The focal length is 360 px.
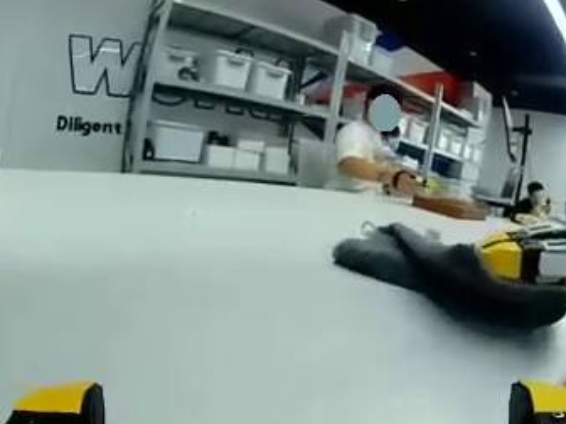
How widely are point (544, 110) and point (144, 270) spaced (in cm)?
678.0

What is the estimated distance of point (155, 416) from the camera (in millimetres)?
152

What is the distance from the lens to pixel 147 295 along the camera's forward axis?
0.954 ft

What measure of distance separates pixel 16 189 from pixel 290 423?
0.757 meters

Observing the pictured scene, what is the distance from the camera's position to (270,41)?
8.866 feet

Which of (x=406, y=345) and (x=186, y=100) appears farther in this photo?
(x=186, y=100)

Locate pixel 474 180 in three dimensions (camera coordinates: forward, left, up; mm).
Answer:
(4849, -2894, 505)

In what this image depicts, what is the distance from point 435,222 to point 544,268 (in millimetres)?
901

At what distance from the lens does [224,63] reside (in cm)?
233.4

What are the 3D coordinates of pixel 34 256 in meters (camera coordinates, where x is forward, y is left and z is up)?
(0.316, 0.271, -0.044)

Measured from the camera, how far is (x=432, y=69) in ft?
14.611

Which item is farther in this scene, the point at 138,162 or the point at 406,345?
the point at 138,162

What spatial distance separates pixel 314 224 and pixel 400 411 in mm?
555

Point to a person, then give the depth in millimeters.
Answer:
(364, 148), 2035 millimeters

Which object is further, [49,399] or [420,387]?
[420,387]

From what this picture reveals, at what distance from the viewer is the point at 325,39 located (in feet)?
10.440

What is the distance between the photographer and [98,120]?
7.821ft

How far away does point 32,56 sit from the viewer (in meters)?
1.966
